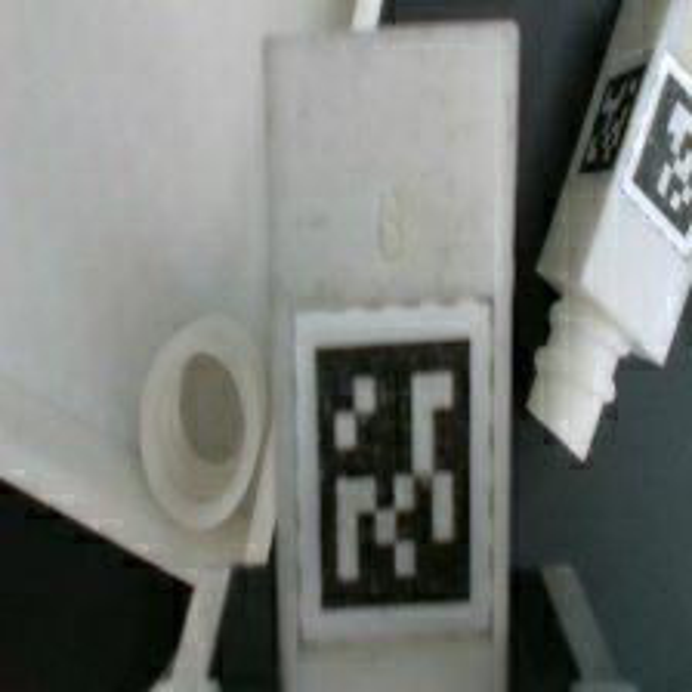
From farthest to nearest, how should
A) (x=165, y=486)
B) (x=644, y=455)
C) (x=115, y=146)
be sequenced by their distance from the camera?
1. (x=644, y=455)
2. (x=115, y=146)
3. (x=165, y=486)

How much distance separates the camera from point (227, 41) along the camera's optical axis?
0.156 meters

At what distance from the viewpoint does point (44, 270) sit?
0.518ft

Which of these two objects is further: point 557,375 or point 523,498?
point 523,498

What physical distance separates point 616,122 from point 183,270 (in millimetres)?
138

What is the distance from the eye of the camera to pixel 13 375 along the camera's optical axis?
0.159m

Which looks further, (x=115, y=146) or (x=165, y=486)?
(x=115, y=146)

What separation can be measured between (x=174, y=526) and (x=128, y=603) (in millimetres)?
43

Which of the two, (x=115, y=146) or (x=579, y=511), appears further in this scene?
(x=579, y=511)

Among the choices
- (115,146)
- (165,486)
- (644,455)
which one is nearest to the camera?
(165,486)

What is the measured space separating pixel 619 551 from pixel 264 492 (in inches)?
5.14

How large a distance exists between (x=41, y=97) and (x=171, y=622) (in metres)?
0.106

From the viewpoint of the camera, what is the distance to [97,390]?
16.2 cm

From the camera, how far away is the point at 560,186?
16.8 centimetres

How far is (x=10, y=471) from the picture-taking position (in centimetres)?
13.5

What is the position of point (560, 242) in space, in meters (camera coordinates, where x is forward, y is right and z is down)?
(0.160, 0.068, -0.018)

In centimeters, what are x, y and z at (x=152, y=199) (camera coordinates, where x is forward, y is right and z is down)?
(15.8, -6.4, -2.6)

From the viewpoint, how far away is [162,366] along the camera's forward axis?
0.134 metres

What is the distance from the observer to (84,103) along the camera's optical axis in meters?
0.155

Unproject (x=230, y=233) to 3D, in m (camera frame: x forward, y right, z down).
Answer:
(0.161, -0.040, -0.020)

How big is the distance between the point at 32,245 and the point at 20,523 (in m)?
0.053

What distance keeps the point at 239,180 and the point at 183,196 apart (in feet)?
0.059

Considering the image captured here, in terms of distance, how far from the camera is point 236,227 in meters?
0.161
